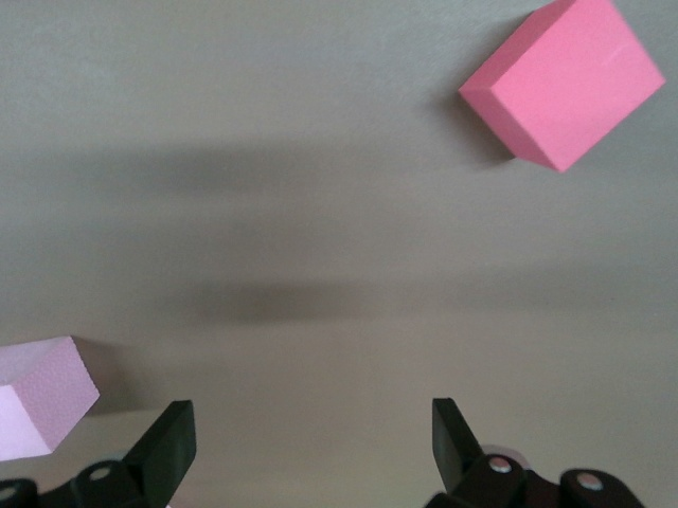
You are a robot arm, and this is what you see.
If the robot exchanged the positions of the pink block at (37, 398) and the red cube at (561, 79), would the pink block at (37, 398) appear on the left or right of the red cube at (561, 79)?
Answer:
right
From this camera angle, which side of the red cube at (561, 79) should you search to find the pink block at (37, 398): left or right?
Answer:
left
